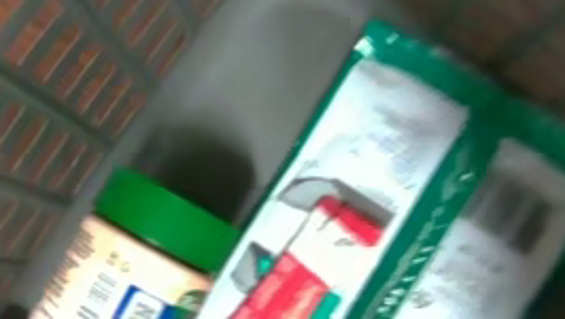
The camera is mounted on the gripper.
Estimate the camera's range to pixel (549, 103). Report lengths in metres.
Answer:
0.342 metres
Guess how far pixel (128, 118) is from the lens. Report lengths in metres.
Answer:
0.335 metres
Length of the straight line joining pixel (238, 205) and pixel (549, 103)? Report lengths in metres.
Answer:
0.158 metres
